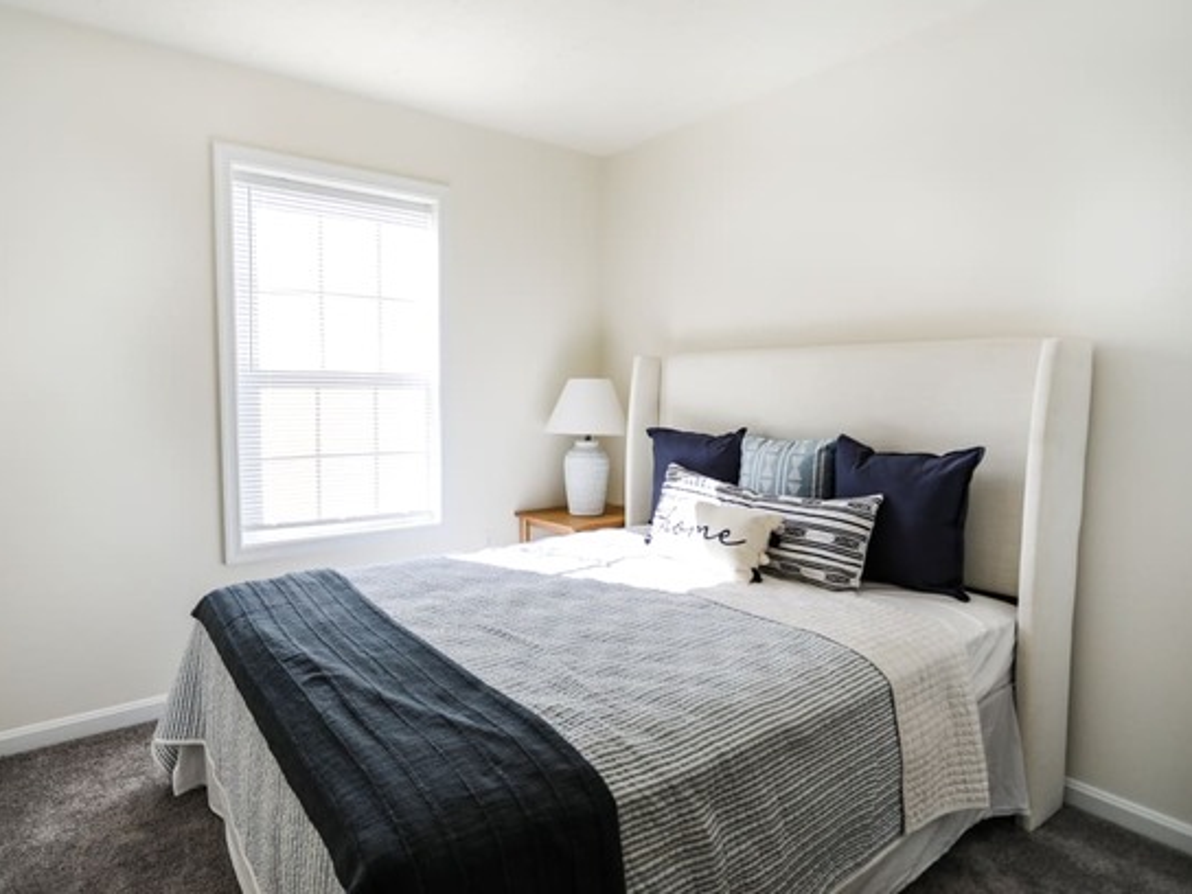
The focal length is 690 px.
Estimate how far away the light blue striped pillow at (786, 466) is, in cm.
240.8
